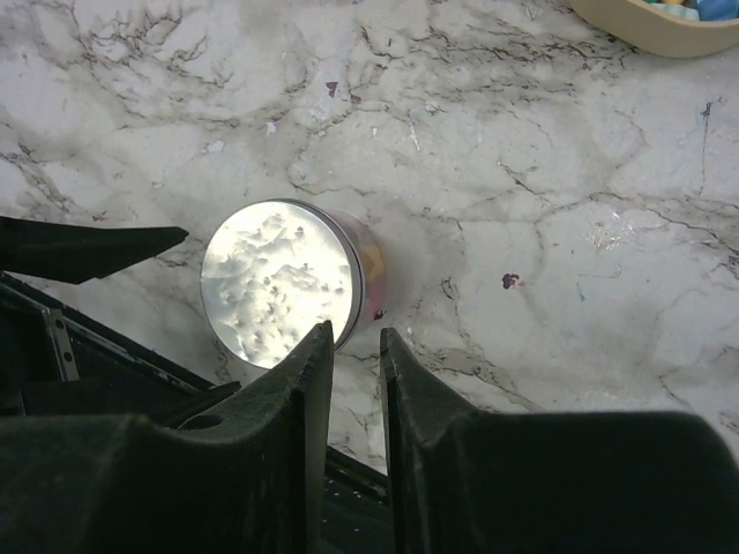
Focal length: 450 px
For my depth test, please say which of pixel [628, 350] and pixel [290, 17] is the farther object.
pixel [290, 17]

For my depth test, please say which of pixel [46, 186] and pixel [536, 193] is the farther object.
pixel [46, 186]

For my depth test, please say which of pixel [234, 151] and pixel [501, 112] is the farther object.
pixel [234, 151]

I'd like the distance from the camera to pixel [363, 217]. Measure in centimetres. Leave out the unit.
27.0

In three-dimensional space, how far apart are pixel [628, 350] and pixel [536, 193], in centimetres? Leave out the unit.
9.4

